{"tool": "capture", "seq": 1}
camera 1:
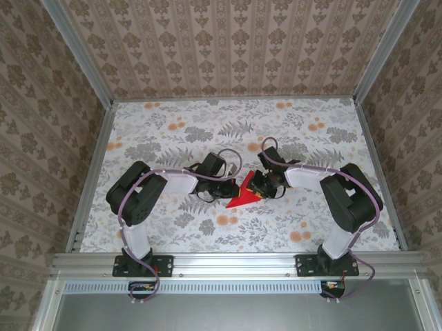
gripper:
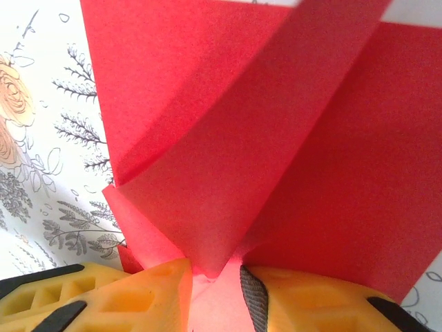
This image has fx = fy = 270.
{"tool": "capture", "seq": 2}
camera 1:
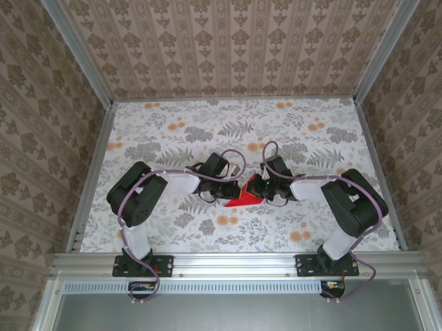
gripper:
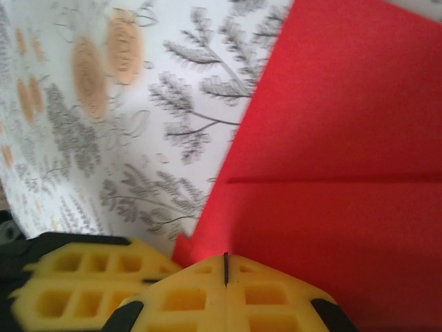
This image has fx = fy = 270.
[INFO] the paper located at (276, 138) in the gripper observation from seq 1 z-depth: 61 millimetres.
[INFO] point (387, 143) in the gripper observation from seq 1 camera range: 52 millimetres.
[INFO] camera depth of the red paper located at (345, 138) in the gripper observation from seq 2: 60 millimetres.
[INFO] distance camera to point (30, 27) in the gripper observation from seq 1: 84 millimetres.
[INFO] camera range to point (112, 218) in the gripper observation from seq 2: 169 millimetres.
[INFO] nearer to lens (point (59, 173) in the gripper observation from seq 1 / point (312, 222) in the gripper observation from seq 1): Point (312, 222) in the gripper observation from seq 1.
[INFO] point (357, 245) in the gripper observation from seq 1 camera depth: 64 millimetres.
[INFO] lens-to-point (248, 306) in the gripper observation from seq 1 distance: 83 millimetres.
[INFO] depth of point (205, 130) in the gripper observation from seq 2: 91 millimetres.
